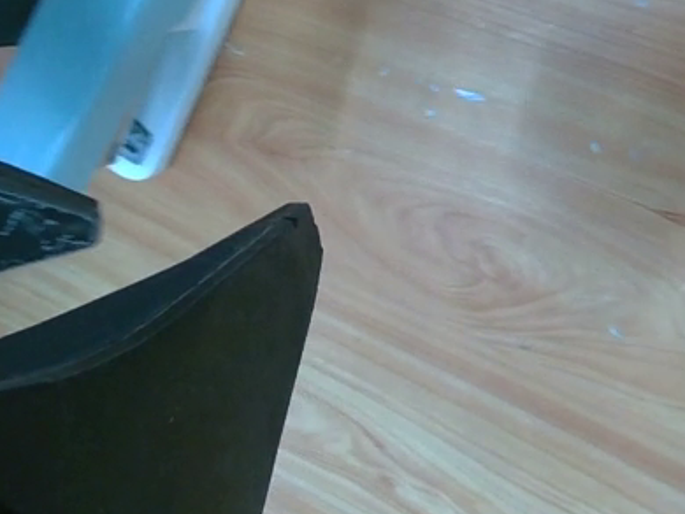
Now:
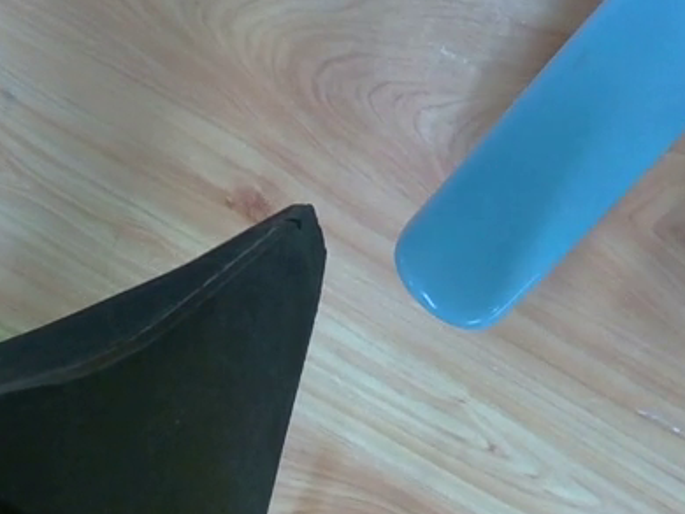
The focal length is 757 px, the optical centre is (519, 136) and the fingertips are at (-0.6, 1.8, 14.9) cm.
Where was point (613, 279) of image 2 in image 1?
[226, 191]
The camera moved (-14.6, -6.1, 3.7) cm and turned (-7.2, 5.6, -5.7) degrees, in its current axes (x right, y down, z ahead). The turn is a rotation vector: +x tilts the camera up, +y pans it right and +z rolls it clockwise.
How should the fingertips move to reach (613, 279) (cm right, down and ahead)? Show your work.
Same point in image 1: (226, 191)
Lens distortion: small
With the camera's turn undone = (226, 191) rotated by (7.2, -5.6, 5.7) degrees = (137, 62)
Shift in x = 137 - 613 = -476 px
Pixels from centre = 137 - 519 = -382 px
Depth = (focal length · move right - pixels from centre · move ahead) / shift = (757 · (-14.6) - (-382) · 3.7) / (-476) = (-11052.2 - (-1413.4)) / (-476) = -9638.8 / (-476) = 20.2 cm
Right of the camera = (x - centre x) · depth / focal length = (613 - 519) · 20.2 / 757 = 2.5 cm
Down from the camera = (y - centre y) · depth / focal length = (279 - 136) · 20.2 / 757 = 3.8 cm
Offset = (right, down, depth) - fingertips = (2.5, 3.8, 20.2) - (-0.6, 1.8, 14.9) = (3.1, 2.0, 5.3) cm
Is that point where the fingertips would close? no
